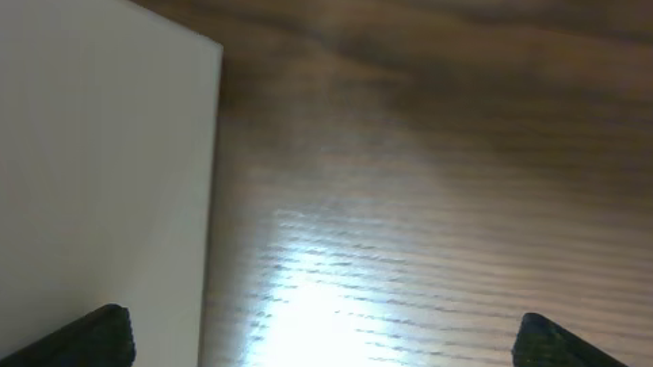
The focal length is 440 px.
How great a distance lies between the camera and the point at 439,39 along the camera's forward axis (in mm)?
143

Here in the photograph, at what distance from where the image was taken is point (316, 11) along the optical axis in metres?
0.15

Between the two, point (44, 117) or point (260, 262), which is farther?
point (260, 262)

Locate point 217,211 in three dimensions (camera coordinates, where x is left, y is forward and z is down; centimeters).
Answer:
(4.0, 16.0, 1.0)

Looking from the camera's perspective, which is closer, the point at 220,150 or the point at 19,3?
the point at 19,3

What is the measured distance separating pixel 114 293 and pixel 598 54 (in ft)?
0.50

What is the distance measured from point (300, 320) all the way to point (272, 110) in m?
0.08

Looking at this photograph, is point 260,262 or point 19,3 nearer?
point 19,3

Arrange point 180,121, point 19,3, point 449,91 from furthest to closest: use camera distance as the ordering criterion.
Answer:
point 449,91, point 180,121, point 19,3

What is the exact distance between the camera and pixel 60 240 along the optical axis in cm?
7.9

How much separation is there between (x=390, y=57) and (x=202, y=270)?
0.10m

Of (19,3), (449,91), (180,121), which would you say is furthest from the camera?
(449,91)

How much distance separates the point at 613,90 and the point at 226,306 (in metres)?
0.15

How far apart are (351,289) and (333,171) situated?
0.04 meters

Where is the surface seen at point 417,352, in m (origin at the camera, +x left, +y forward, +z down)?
(-0.033, 0.157, 0.060)

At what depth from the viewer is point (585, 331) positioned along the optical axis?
0.15 metres

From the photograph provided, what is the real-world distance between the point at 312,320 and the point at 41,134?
0.11 meters

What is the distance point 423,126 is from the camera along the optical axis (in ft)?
0.48

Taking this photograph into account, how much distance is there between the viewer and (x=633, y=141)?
0.457ft

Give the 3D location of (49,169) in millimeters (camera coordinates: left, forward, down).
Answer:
(48, 74, -2)

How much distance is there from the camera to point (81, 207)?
84mm

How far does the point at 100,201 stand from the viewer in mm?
90

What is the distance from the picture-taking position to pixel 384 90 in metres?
0.15
